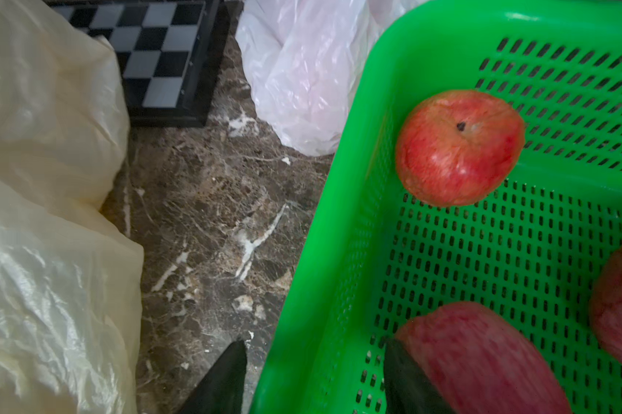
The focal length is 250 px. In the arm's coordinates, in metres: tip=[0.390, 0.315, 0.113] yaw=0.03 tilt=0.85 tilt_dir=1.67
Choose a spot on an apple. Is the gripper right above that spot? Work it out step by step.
Apple: at (461, 135)
Where the gripper would land: (324, 350)
Gap right in the picture ≈ 0.082 m
Gap up in the picture ≈ 0.107 m
Picture right, in the arm's axes = (cos(yaw), sin(yaw)) = (cos(0.03), sin(0.03)) = (1.000, 0.030)
Picture up, in the arm's axes = (-sin(yaw), cos(yaw)) = (-0.030, 1.000)
Move = gap right × picture right + gap up × picture up = 0.082 × (1.000, 0.030) + 0.107 × (-0.030, 1.000) = (0.079, 0.109) m
Target = tip + move = (0.390, 0.315) + (0.079, 0.109) = (0.469, 0.424) m
Length of the move = √(0.079² + 0.109²) = 0.135 m
Lined up (within 0.02 m)? 0.135 ≥ 0.02, so no
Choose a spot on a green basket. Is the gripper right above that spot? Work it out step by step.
Green basket: at (566, 56)
Where the gripper would land: (324, 350)
Gap right in the picture ≈ 0.140 m
Gap up in the picture ≈ 0.143 m
Picture right, in the arm's axes = (cos(yaw), sin(yaw)) = (cos(0.03), sin(0.03)) = (1.000, 0.030)
Picture up, in the arm's axes = (-sin(yaw), cos(yaw)) = (-0.030, 1.000)
Move = gap right × picture right + gap up × picture up = 0.140 × (1.000, 0.030) + 0.143 × (-0.030, 1.000) = (0.136, 0.147) m
Target = tip + move = (0.390, 0.315) + (0.136, 0.147) = (0.526, 0.462) m
Length of the move = √(0.136² + 0.147²) = 0.200 m
Lined up (within 0.02 m)? 0.200 ≥ 0.02, so no
